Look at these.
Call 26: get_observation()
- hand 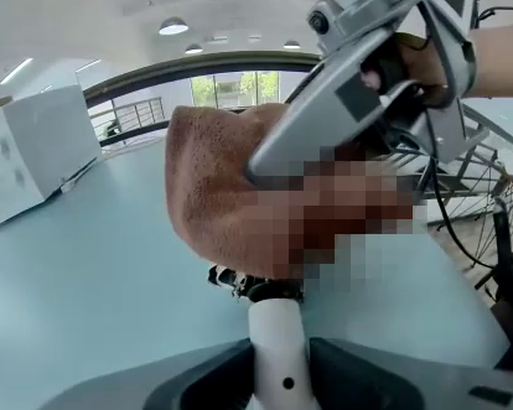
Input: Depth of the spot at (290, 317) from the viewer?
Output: It's roughly 7.4cm from the lens.
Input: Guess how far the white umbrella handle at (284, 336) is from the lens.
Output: 6.6cm.
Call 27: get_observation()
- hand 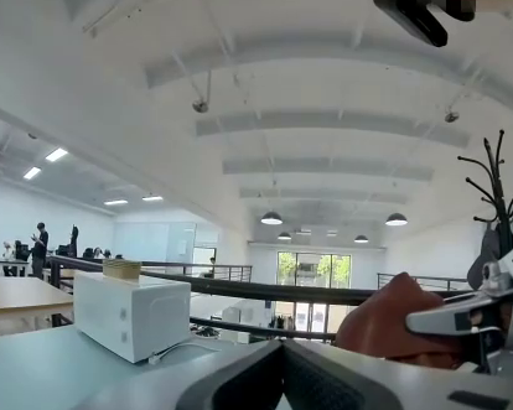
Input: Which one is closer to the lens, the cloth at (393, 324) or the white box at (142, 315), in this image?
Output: It looks like the cloth is nearer.
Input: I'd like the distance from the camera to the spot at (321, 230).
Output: Close to 620.9cm.
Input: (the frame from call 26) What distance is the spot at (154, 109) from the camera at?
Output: Somewhere near 551.4cm.
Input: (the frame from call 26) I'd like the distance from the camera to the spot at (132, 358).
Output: Looks like 9.3cm.
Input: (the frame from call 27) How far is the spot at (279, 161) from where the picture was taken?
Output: I'd say 466.8cm.
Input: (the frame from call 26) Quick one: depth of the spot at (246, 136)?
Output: Roughly 12.6cm.
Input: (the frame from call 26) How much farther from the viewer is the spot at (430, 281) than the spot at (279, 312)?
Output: Depth difference is 4.5cm.
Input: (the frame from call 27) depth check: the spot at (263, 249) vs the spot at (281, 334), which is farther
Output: I think the spot at (263, 249).
